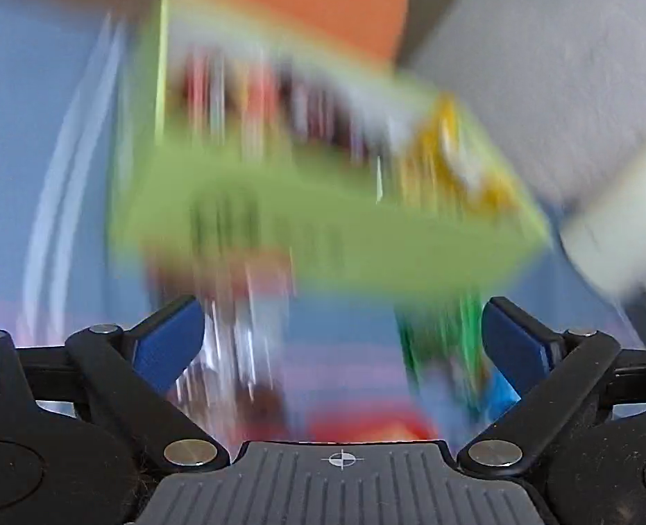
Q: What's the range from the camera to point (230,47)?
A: roughly 13.3 inches
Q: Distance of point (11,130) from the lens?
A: roughly 10.3 inches
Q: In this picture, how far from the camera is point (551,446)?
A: roughly 2.6 inches
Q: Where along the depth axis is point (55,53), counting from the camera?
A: roughly 12.8 inches
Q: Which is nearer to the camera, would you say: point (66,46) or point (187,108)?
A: point (187,108)
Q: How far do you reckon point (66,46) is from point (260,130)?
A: roughly 7.7 inches
